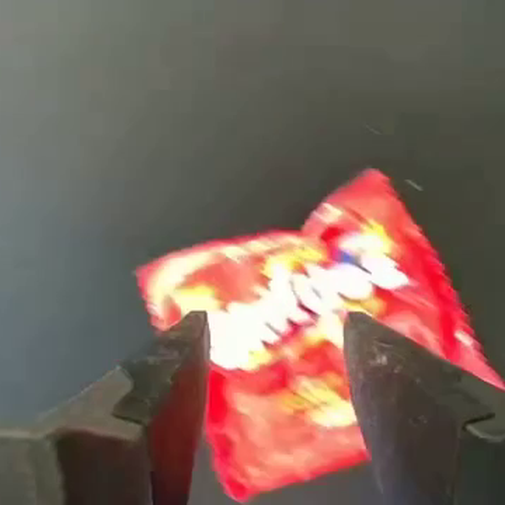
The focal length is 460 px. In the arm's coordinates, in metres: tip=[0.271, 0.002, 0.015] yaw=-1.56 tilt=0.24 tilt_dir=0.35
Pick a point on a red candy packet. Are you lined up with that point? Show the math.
Red candy packet: pixel (275, 282)
Going straight down, the gripper lands at: (281, 323)
Error right in the image ≈ -0.002 m
Error up in the image ≈ 0.010 m
Image right, in the arm's axes = (cos(yaw), sin(yaw)) = (cos(-1.56), sin(-1.56)) = (0.011, -1.000)
Image up, in the arm's axes = (-sin(yaw), cos(yaw)) = (1.000, 0.011)
Move = error right × image right + error up × image up = -0.002 × (0.011, -1.000) + 0.010 × (1.000, 0.011) = (0.010, 0.002) m
New position = tip + move = (0.271, 0.002) + (0.010, 0.002) = (0.281, 0.004) m
Length of the move = √(0.010² + 0.002²) = 0.010 m
Lined up (within 0.02 m)? 0.010 < 0.02, so yes
